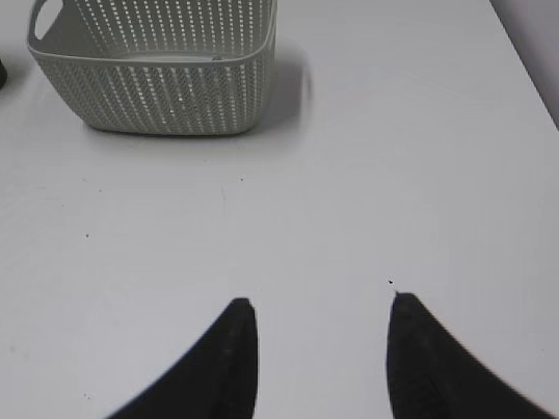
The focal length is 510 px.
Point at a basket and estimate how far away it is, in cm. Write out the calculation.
Location: (153, 62)
Edges: (41, 68), (270, 68)
Apparent size = 270 - 41 = 229 px
Actual size ~ 18.8 cm
Depth = focal length * actual size / apparent size = 510 * 18.8 / 229 = 41.9 cm
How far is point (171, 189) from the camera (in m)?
0.444
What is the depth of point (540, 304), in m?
0.377
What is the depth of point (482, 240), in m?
0.412
